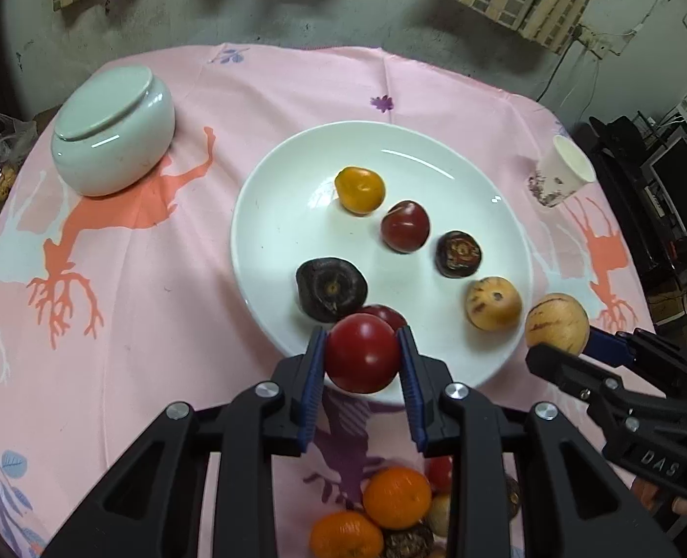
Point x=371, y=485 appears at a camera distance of 15.7 centimeters.
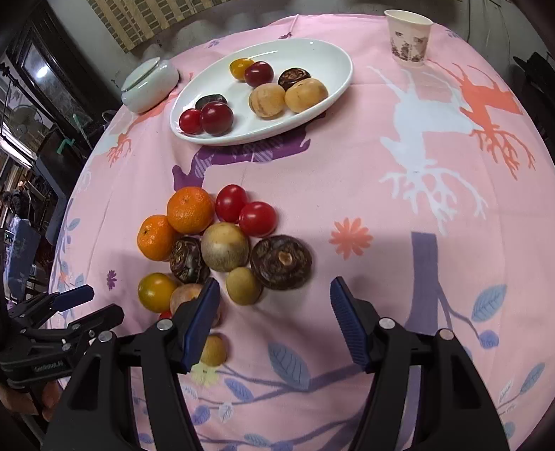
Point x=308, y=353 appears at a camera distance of 14.0 centimeters.
